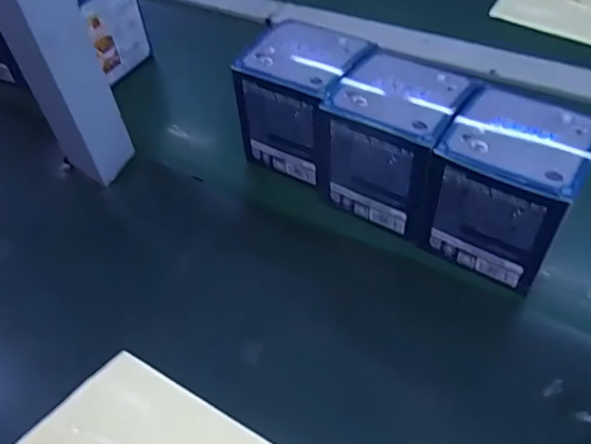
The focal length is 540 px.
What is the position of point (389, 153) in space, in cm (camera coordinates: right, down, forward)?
(6.1, -4.4, 34.7)

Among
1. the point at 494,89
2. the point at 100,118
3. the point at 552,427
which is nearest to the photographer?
the point at 552,427

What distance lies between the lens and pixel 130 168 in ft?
1.47

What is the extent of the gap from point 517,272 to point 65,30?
1.106ft

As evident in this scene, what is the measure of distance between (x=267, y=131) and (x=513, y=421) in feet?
0.87

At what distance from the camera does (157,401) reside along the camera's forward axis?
0.32 metres

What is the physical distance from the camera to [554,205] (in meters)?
0.30

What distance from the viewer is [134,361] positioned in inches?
13.17

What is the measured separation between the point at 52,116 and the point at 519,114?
0.33m

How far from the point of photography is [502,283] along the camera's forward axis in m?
0.36

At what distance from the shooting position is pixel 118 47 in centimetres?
53.5

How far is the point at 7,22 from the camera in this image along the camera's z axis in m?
0.35

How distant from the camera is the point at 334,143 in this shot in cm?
36.9

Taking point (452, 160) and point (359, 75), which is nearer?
point (452, 160)

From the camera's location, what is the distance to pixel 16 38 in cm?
35.5

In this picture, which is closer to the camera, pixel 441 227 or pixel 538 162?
pixel 538 162

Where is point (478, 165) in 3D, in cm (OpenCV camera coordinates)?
(10.6, -3.3, 31.2)

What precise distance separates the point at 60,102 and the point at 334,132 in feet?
0.64

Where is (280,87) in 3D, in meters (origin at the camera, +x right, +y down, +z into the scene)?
(-0.010, -0.095, 0.380)

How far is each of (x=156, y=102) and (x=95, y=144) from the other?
0.632 ft

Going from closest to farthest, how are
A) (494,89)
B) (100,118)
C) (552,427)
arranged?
1. (552,427)
2. (494,89)
3. (100,118)

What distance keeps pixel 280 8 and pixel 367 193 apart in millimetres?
345

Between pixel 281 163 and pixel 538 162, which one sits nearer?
pixel 538 162
